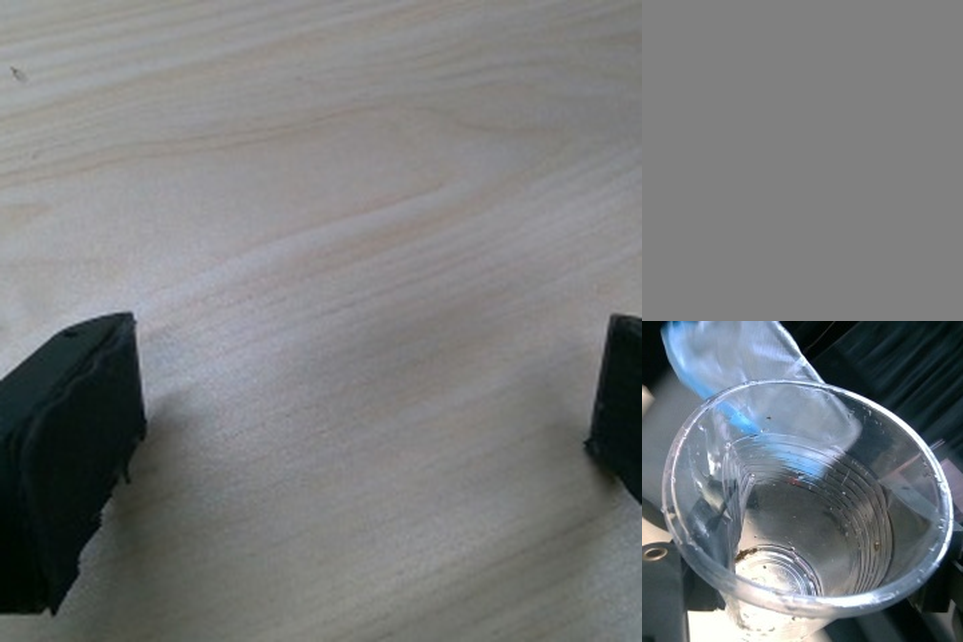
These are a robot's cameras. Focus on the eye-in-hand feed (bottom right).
Which is closest to the camera between the spot at pixel (899, 356) and the spot at pixel (648, 515)?
A: the spot at pixel (648, 515)
B: the spot at pixel (899, 356)
A: the spot at pixel (648, 515)
I'd like the distance from the camera to the spot at pixel (699, 392).
A: 56.9 centimeters
B: 30.9 centimeters
B: 30.9 centimeters
How distant is the spot at pixel (648, 515) from the spot at pixel (899, 356)?
A: 362.8 centimeters
B: 794.1 centimeters
C: 165.8 centimeters
C: 165.8 centimeters
How far do you reckon the spot at pixel (905, 363) is from the spot at pixel (885, 336)?
A: 40.0 centimeters
B: 84.0 centimeters
C: 176.5 centimeters
D: 19.0 centimeters
D: 19.0 centimeters
Please tell me the depth of the spot at pixel (905, 363) as seen from the camera.
A: 164.1 centimeters
B: 341.4 centimeters
C: 78.9 centimeters
A: 164.1 centimeters
